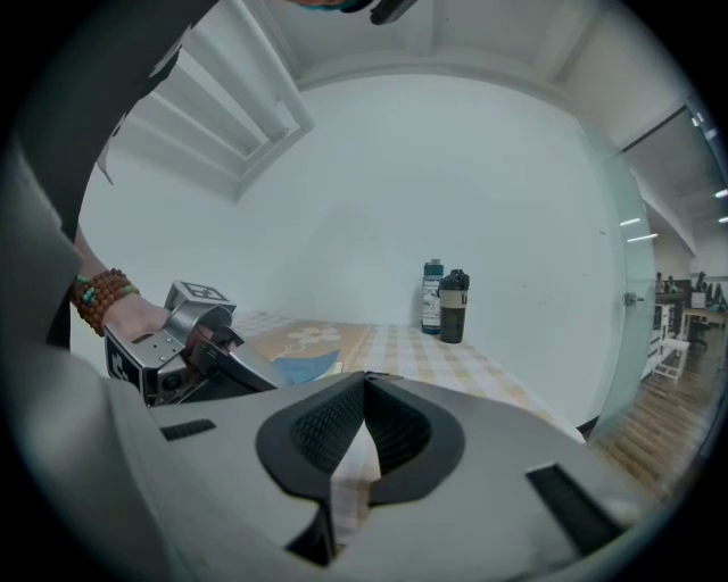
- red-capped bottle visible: no
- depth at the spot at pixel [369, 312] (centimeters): 72.4
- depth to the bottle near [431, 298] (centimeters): 57.0
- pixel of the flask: [454, 307]
